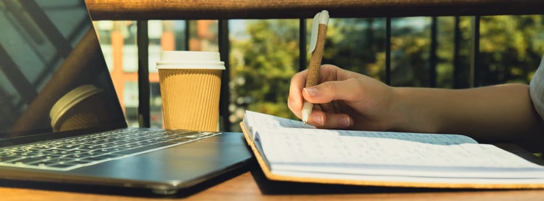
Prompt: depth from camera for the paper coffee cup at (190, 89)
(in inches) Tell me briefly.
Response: The depth of the paper coffee cup at (190, 89) is 41.0 in.

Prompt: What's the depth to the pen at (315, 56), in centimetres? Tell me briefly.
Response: From the lens, the pen at (315, 56) is about 89.0 cm away.

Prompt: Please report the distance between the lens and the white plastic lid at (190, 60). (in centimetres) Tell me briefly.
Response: The z-distance from the camera to the white plastic lid at (190, 60) is 102.5 cm.

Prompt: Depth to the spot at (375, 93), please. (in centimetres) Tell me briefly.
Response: The spot at (375, 93) sits 99.1 cm from the camera.

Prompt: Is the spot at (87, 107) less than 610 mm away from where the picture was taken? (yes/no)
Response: no

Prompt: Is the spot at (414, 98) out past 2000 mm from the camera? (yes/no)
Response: no

